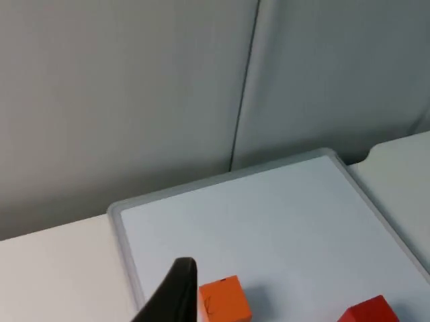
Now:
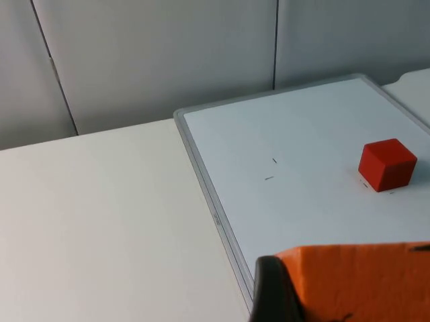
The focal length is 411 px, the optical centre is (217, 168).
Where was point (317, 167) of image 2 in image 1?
[286, 308]
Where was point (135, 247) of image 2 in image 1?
out of view
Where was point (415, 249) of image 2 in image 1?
out of view
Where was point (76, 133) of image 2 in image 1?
out of view
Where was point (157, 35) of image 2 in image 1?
[87, 122]
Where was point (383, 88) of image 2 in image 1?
[352, 169]
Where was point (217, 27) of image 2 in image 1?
[167, 110]
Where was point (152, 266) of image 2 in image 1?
out of view
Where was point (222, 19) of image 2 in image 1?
[174, 102]
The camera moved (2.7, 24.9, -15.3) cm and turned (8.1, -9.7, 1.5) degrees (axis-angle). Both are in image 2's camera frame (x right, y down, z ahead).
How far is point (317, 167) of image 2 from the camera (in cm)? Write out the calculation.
Same point in image 1: (286, 308)
Lens distortion: small
Without the rotation = (286, 308) rotated by (-8.1, 9.7, -1.5) degrees = (372, 382)
Disparity in y = 382 - 167 = 215 px
Pixels from centre = 382 - 168 = 214 px
Depth = (focal length * move down - pixels from centre * move ahead) / disparity = (411 * 24.9 - 214 * (-15.3)) / 215 = (10233.9 - (-3274.2)) / 215 = 13508.1 / 215 = 62.8 cm
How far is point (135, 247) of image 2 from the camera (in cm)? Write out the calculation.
Same point in image 1: out of view, so can't triangulate
Depth by eye ≈ 53.6 cm
